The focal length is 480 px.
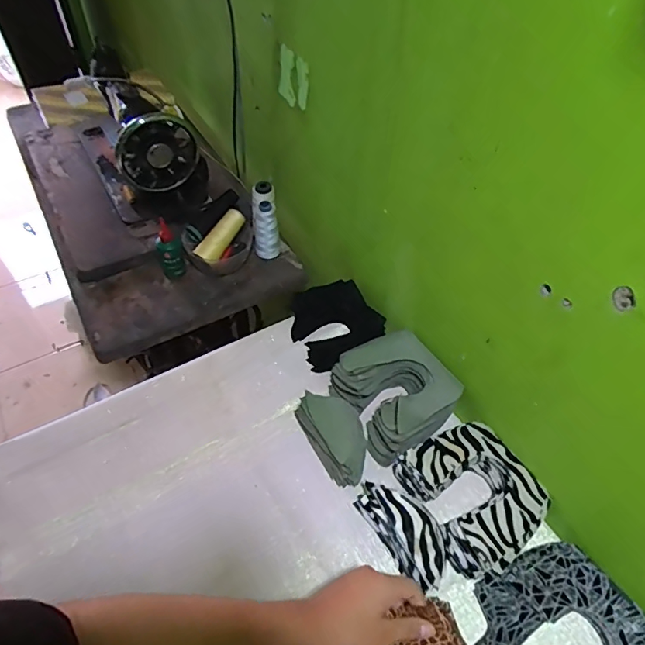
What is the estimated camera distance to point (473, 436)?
0.643m

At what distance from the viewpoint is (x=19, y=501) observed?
0.616 m

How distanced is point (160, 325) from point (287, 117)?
49.8 cm

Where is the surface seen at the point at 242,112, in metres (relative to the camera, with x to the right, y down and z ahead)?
(-0.160, -0.420, 0.950)

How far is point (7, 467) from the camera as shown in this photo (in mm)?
637

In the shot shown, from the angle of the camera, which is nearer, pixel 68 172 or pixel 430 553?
pixel 430 553

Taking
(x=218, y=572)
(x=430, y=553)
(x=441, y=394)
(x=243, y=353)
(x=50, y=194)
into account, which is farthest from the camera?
(x=50, y=194)

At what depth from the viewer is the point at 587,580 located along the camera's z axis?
551 millimetres

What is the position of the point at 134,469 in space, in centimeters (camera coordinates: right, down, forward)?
(-25.5, 19.9, 64.9)

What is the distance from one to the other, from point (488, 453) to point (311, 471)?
233 millimetres

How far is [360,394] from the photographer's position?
0.683 m

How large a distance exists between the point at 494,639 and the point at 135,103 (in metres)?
0.966

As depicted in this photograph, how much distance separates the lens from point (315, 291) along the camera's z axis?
830mm

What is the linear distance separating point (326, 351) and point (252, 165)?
1.740 ft

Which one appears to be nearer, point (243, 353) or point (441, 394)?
point (441, 394)

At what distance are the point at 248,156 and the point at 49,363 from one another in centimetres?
112.9

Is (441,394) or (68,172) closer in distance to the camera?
(441,394)

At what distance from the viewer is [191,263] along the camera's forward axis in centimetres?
89.9

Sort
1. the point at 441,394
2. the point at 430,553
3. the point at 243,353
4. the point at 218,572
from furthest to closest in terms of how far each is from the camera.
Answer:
the point at 243,353
the point at 441,394
the point at 218,572
the point at 430,553

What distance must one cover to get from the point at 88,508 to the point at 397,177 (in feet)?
1.942

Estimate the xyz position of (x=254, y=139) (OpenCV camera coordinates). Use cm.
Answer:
(-14.5, -39.3, 101.7)

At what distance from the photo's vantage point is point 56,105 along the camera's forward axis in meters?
1.289

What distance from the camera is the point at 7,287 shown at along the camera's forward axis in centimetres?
189.2
